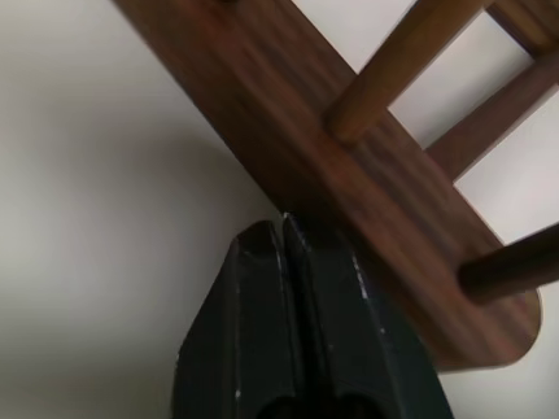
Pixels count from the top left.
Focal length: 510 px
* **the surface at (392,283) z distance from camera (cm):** 9.1
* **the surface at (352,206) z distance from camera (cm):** 9.0
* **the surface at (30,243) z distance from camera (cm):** 9.4
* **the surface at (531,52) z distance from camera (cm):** 16.3
